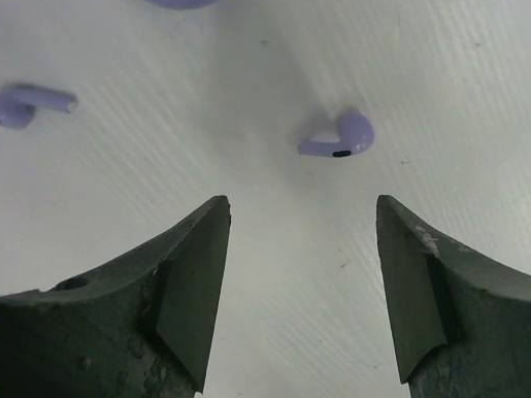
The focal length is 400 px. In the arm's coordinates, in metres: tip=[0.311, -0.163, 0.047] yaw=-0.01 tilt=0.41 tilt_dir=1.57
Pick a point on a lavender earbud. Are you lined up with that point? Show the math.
Lavender earbud: at (355, 127)
Spot straight below the gripper: (301, 158)
Gap right in the picture ≈ 0.024 m
Gap up in the picture ≈ 0.015 m
Picture right, in the arm's axes = (cos(yaw), sin(yaw)) = (cos(-0.01), sin(-0.01)) = (1.000, -0.010)
Picture up, in the arm's axes = (-sin(yaw), cos(yaw)) = (0.010, 1.000)
Move = gap right × picture right + gap up × picture up = 0.024 × (1.000, -0.010) + 0.015 × (0.010, 1.000) = (0.024, 0.015) m
Goal = tip + move = (0.311, -0.163) + (0.024, 0.015) = (0.335, -0.148) m
Distance to move = √(0.024² + 0.015²) = 0.028 m
Lined up (within 0.02 m)? 0.028 ≥ 0.02, so no
